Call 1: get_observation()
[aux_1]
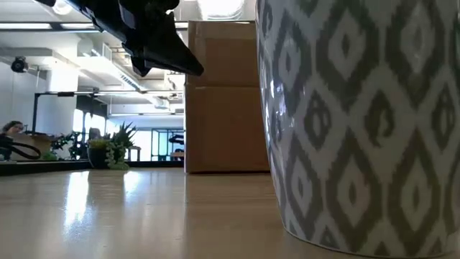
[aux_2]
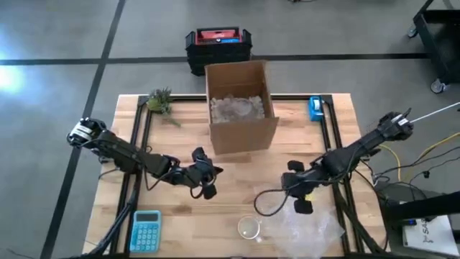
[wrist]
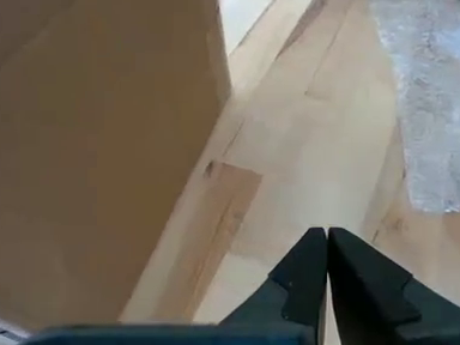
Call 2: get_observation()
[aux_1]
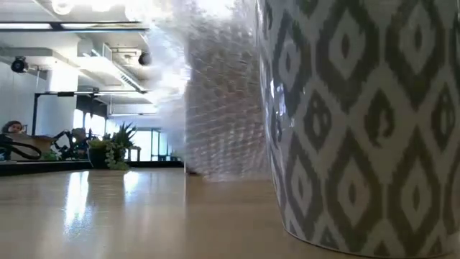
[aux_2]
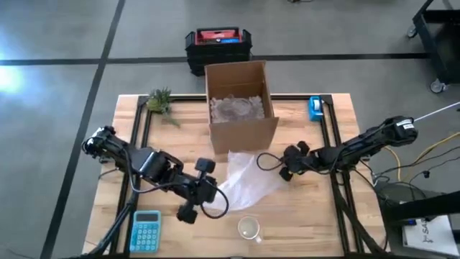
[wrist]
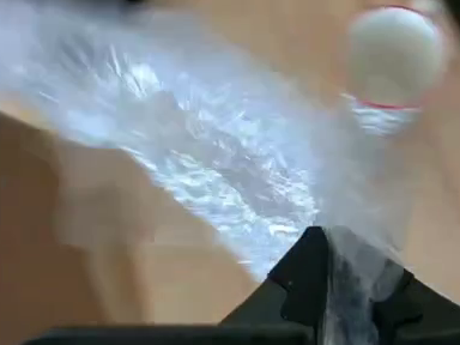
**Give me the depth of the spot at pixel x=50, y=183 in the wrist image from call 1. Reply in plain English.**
Its depth is about 174 millimeters.

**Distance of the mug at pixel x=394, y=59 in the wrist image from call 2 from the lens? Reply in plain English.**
Around 373 millimeters.

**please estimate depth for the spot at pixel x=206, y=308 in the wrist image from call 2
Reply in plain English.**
The camera is 372 millimeters from the spot at pixel x=206, y=308 in the wrist image from call 2.

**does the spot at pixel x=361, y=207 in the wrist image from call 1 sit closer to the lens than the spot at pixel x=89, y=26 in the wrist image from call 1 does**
Nope.

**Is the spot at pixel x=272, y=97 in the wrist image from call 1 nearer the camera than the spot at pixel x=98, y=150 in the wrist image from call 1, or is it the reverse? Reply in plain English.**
The spot at pixel x=98, y=150 in the wrist image from call 1 is closest.

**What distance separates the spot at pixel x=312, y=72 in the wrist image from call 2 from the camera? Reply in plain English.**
Close to 392 millimeters.

